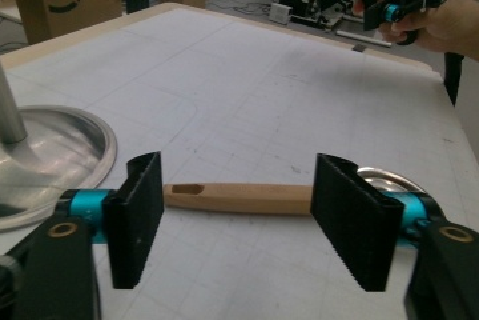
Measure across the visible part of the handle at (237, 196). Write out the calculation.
Actual size ≈ 2.1 cm
Edge pixels: (237, 213), (238, 183)
Size in the image = √((238 - 237)² + (213 - 183)²) = 30 px
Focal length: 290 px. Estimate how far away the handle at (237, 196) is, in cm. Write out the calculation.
Distance = focal length · actual size / size in the image = 290 · 2.1 / 30 = 20.3 cm
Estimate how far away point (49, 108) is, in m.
0.279
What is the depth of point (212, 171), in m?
0.240
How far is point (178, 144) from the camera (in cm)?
26.2
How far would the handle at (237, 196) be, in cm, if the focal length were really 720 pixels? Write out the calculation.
Distance = focal length · actual size / size in the image = 720 · 2.1 / 30 = 50.4 cm
